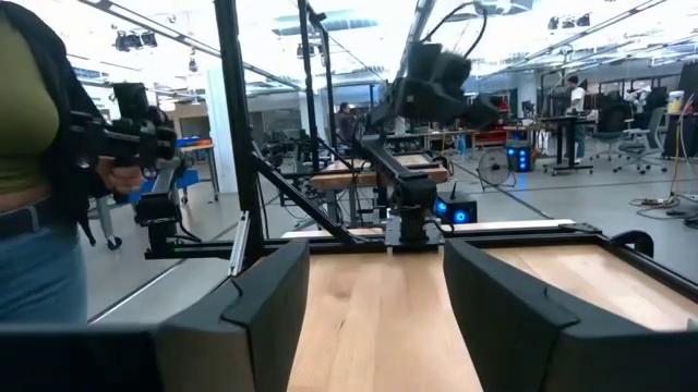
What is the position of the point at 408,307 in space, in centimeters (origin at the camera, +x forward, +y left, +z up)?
(52.9, -9.2, -17.0)

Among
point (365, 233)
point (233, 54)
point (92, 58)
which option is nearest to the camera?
point (233, 54)

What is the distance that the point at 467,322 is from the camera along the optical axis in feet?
0.297

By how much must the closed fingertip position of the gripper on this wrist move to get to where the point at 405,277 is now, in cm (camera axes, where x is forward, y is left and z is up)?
(53.1, -9.5, -13.2)

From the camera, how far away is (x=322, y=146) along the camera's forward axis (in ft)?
8.307

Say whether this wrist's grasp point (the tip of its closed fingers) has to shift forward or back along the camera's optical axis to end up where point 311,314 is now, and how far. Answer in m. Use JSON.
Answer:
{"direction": "forward", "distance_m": 0.426}

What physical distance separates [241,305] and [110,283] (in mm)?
3686

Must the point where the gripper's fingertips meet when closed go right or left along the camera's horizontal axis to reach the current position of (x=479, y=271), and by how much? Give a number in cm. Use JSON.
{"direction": "right", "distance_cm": 2.1}

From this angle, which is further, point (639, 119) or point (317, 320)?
point (639, 119)

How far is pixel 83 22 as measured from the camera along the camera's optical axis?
15.012 ft

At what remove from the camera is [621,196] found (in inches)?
165.08

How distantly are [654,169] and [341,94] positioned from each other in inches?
188.44

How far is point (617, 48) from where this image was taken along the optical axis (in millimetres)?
5293

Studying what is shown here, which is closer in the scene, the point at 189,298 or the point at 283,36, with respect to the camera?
the point at 189,298

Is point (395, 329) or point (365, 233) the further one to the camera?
point (365, 233)

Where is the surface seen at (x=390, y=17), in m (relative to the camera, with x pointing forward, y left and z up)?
(5.048, -0.629, 2.529)

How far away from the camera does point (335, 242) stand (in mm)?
816

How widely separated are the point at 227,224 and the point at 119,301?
1.914 m

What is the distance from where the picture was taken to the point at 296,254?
0.298 ft

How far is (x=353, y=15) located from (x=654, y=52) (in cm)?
453.2

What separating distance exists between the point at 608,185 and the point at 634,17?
2617mm

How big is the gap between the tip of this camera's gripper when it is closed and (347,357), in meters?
0.362

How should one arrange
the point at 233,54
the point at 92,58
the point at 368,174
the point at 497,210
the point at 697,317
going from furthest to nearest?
the point at 92,58, the point at 497,210, the point at 368,174, the point at 233,54, the point at 697,317

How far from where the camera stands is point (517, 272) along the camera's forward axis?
8.1 centimetres

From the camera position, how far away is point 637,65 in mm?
5323

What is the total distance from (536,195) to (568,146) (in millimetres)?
1670

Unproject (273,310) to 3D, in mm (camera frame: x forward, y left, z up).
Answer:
(70, 15, -23)
